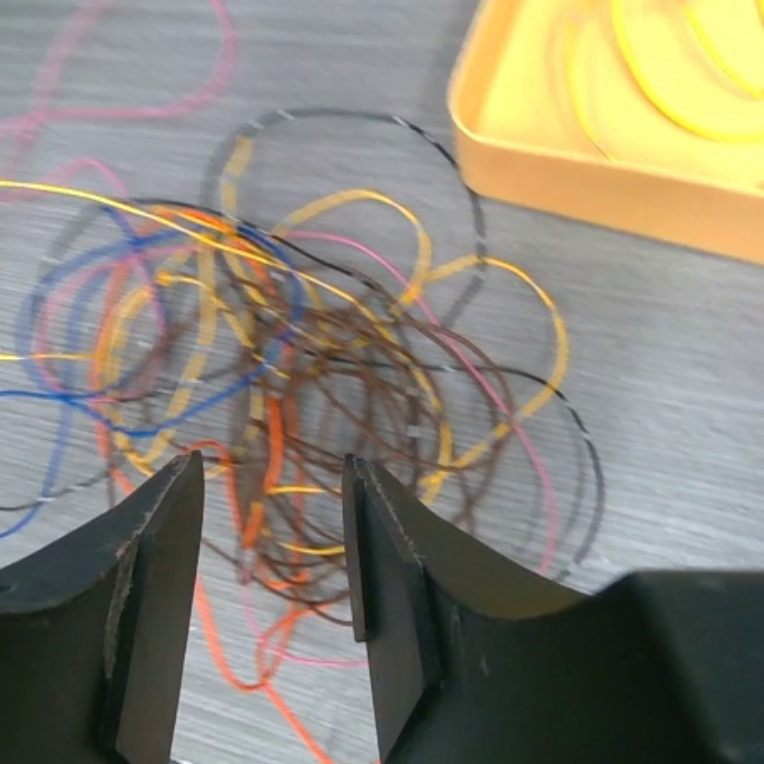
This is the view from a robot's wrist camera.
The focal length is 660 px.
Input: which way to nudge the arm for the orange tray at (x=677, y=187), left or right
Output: Hmm, right.
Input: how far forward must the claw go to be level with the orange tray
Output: Approximately 8.6 centimetres.
